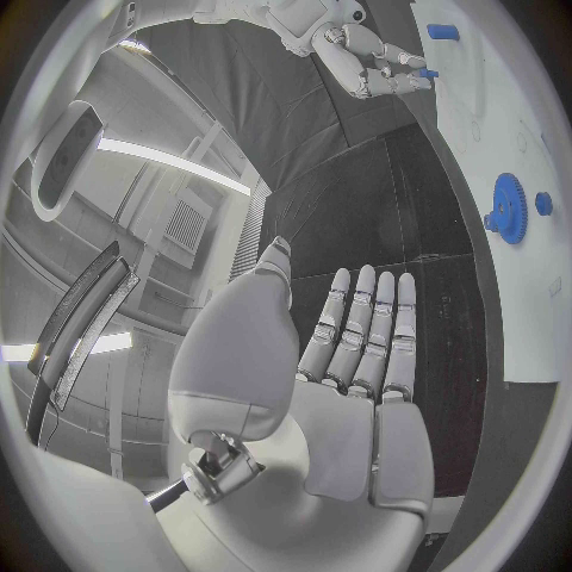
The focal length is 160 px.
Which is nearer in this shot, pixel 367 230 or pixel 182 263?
pixel 367 230

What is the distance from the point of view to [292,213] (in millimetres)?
1077

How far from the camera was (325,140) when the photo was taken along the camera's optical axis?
36.57 inches

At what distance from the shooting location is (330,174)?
3.119ft

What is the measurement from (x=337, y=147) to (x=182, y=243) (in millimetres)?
1800

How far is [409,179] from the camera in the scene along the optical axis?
0.61 m

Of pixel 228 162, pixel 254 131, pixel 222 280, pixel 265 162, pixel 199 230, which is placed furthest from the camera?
pixel 228 162

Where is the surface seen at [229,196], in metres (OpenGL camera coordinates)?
(-0.927, 1.136, -2.310)

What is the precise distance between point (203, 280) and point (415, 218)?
212.7 cm

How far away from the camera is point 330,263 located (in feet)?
2.63

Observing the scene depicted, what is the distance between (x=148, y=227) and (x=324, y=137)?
191.2 centimetres

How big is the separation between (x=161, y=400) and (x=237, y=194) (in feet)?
8.11

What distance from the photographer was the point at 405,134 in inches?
25.22

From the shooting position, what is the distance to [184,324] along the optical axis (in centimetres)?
173.8

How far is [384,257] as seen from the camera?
2.131ft

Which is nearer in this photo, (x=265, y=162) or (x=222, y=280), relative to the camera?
(x=265, y=162)

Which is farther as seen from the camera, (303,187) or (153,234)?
(153,234)

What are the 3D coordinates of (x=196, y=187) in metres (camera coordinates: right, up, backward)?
(-1.290, 1.104, -1.902)

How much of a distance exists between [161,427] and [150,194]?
239.6 centimetres

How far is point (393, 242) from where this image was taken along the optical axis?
633 mm

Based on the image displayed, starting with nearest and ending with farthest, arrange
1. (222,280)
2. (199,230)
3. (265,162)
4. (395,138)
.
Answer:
(395,138), (265,162), (222,280), (199,230)

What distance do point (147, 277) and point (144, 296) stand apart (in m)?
0.37

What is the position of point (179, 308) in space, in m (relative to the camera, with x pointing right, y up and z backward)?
(-1.376, -0.215, -1.781)
